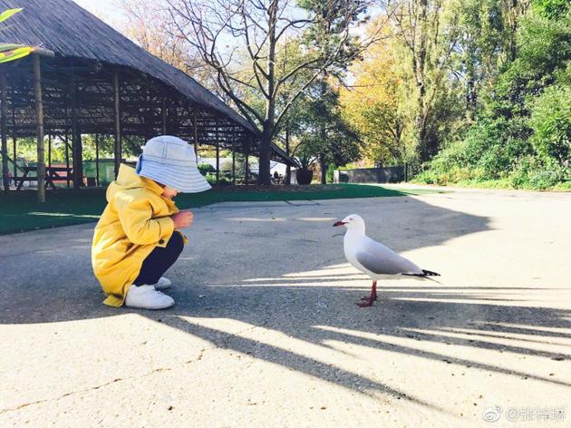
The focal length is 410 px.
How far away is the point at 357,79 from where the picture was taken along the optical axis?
35875 millimetres

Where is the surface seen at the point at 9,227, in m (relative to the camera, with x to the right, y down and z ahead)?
(-4.22, 0.20, 6.31)

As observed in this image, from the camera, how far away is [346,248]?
3.07 meters

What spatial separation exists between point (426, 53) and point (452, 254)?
2667cm

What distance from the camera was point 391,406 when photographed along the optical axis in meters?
1.66

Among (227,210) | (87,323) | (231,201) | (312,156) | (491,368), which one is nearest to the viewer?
(491,368)

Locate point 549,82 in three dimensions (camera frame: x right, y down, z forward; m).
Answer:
(13.70, -6.84, 21.38)

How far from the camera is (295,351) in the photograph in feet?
7.13

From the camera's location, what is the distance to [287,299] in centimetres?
307

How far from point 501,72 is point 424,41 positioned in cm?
592

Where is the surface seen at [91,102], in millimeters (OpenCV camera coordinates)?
(-7865, -4513, 16750)

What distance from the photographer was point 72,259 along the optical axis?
432cm

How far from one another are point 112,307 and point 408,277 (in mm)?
2097

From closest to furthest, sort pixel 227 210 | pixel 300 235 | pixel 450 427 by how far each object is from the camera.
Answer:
pixel 450 427
pixel 300 235
pixel 227 210

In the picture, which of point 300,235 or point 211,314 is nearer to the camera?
point 211,314

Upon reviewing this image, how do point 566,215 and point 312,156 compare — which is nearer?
point 566,215

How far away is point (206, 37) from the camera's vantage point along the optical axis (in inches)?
620

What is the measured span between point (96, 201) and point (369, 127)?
26397 mm

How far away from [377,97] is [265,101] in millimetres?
9720

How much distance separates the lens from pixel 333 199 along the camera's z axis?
13406 mm

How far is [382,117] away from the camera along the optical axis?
32.9m

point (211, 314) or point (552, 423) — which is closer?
point (552, 423)

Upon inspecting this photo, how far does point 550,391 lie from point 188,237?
4.91 metres
